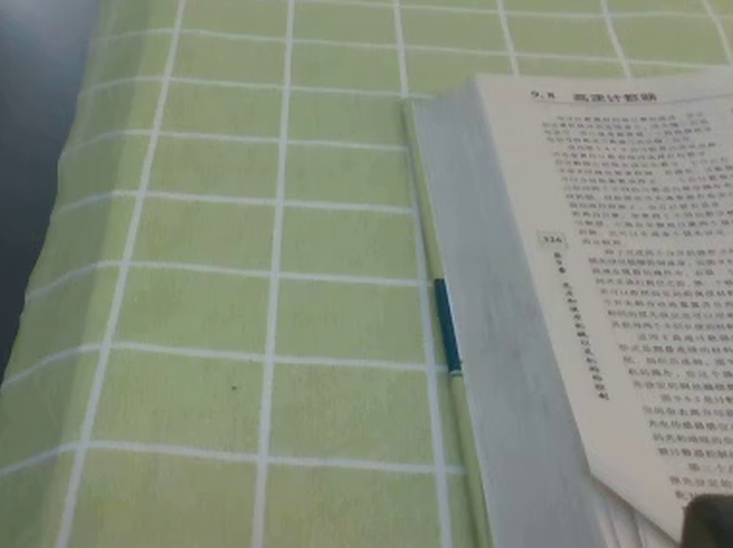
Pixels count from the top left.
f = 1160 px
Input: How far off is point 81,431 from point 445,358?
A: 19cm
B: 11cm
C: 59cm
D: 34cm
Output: B
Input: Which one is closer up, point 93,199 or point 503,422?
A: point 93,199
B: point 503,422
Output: B
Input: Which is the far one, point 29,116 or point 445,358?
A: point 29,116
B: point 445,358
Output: A
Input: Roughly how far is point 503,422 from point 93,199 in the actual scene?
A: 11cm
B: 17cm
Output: B
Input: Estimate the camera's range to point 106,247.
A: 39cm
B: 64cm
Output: A
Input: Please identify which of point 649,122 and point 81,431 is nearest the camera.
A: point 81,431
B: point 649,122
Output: A
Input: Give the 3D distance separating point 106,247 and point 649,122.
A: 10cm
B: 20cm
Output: B
